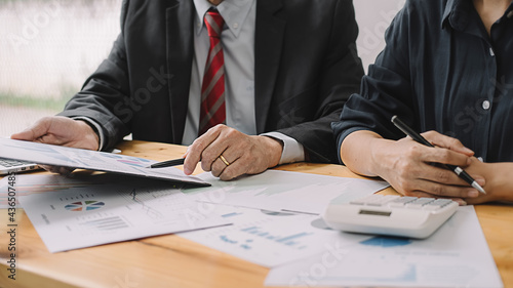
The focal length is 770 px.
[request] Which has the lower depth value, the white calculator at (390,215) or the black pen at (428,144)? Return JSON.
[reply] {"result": "white calculator"}
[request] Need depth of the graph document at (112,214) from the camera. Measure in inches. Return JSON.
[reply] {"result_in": 36.6}
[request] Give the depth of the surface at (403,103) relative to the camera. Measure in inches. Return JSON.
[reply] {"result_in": 51.5}
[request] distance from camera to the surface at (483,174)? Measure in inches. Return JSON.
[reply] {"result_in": 38.9}
